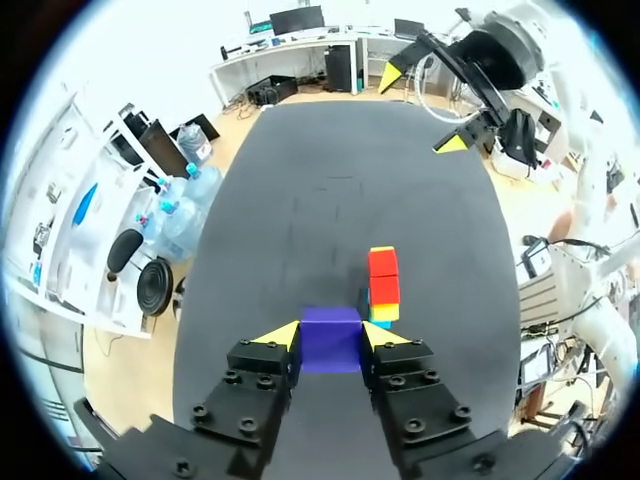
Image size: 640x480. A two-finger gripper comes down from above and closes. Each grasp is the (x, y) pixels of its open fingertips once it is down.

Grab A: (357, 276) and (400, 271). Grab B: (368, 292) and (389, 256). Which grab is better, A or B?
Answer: A

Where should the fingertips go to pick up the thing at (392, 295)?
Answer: [[358, 292], [401, 286]]

